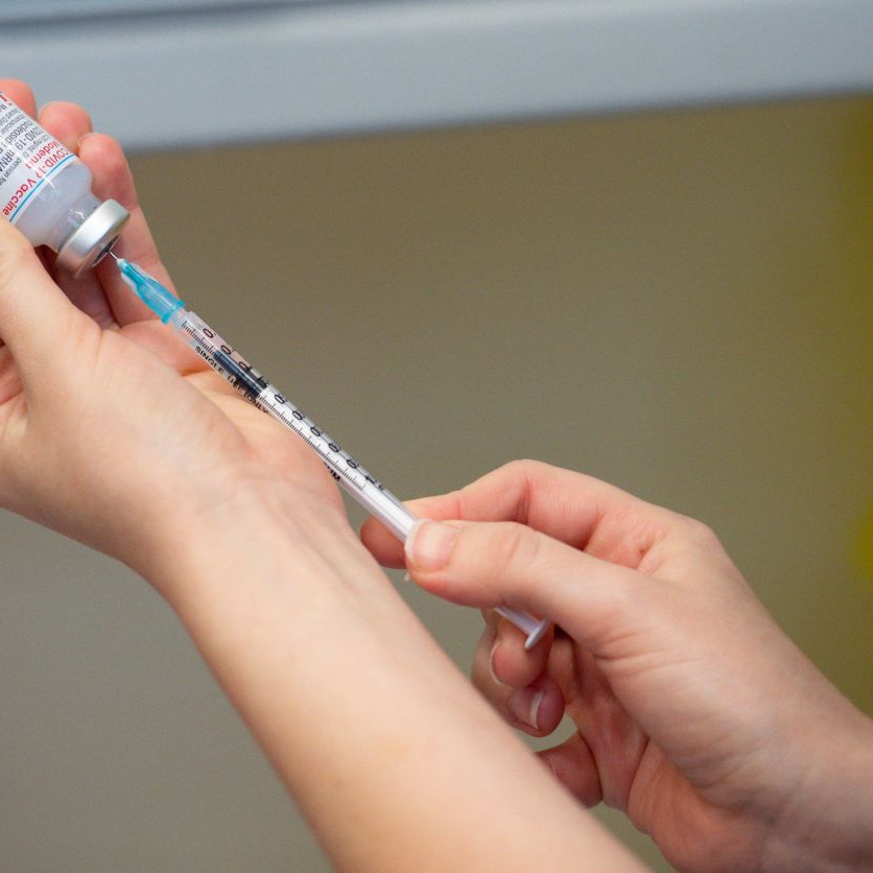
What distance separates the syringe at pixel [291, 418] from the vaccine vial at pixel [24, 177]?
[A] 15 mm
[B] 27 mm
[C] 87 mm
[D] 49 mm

C

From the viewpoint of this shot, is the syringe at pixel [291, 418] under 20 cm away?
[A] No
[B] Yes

A

